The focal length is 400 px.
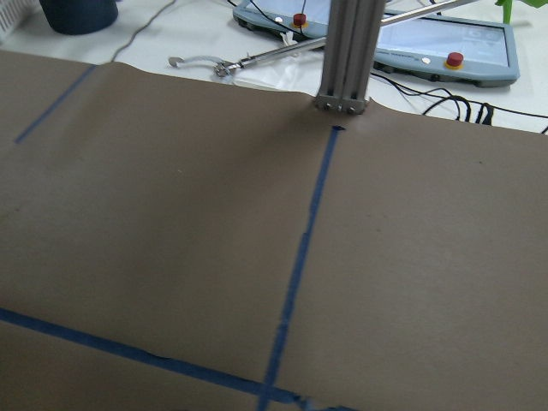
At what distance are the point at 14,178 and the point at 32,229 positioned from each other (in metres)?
0.091

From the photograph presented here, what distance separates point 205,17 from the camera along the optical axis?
0.945 m

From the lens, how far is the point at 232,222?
0.432m

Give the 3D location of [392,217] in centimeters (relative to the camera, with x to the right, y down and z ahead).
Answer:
(13.0, 1.4, 43.7)

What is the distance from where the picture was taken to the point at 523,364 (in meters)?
0.338

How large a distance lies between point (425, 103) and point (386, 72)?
113 mm

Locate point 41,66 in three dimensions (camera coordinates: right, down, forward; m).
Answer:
(-0.370, -0.219, 0.625)

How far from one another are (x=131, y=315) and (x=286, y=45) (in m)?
0.628

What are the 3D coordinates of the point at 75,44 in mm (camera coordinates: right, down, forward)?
(-439, -353, 870)

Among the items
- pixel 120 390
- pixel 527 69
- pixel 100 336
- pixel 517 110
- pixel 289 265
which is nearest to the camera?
pixel 120 390

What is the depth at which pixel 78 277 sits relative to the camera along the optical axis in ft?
1.276

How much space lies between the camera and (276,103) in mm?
565

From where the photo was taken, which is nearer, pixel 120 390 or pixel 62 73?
pixel 120 390

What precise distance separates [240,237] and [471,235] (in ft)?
0.808

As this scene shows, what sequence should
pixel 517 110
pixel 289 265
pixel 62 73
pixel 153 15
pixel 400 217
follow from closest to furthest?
pixel 289 265
pixel 400 217
pixel 62 73
pixel 517 110
pixel 153 15

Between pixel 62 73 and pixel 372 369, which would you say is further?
pixel 62 73

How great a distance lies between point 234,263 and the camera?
399 mm

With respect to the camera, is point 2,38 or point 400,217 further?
point 2,38

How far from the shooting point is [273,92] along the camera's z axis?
22.86 inches

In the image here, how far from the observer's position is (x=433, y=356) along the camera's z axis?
341mm

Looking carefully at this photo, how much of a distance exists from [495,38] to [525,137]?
42.5cm

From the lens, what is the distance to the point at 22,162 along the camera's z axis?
48.9 cm

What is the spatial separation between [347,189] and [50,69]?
0.504 m
